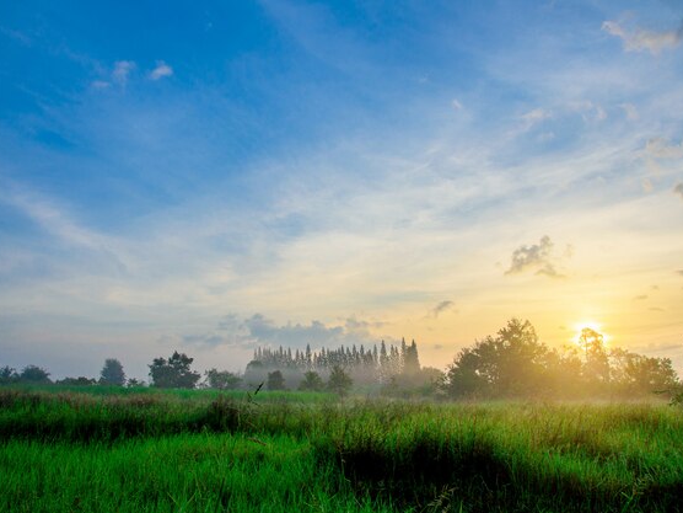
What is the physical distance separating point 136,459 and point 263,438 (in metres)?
2.13

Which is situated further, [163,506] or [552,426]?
[552,426]

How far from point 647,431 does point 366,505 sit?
7401mm

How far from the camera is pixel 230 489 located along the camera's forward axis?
388 centimetres

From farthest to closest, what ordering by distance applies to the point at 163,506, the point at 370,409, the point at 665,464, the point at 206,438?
the point at 370,409 → the point at 206,438 → the point at 665,464 → the point at 163,506

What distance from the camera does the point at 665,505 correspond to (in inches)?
155

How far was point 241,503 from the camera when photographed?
3.39 metres

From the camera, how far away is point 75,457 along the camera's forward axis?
17.3 feet

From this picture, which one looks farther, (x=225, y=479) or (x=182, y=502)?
(x=225, y=479)

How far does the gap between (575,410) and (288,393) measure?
33.0 m

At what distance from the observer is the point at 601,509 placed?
3.73 m

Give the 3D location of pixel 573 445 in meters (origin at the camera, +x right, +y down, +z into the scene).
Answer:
(3.27, 2.69, 6.17)

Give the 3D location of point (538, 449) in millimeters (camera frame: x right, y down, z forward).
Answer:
(2335, 2296, 5164)

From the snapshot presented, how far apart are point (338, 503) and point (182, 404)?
1135 centimetres

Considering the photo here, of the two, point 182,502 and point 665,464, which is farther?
point 665,464

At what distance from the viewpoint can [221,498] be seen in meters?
3.70

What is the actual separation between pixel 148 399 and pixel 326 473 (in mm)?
12766

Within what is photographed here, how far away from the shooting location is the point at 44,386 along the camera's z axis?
116ft

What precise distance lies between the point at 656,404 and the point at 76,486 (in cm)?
1665

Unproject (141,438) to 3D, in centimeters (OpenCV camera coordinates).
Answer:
(-330, 302, 712)

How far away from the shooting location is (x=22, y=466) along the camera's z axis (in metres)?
4.66

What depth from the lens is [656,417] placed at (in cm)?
949

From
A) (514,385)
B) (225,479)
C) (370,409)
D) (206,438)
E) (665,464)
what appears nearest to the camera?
(225,479)
